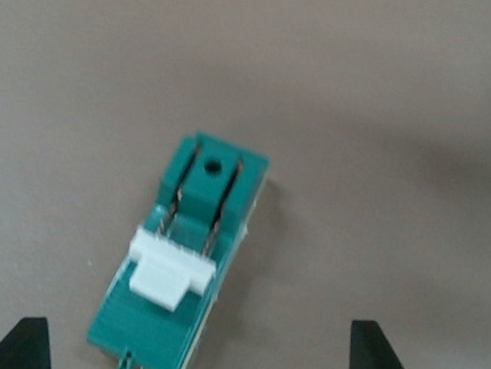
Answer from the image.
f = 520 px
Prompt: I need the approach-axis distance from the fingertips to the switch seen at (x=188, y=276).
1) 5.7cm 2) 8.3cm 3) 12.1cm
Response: 1)

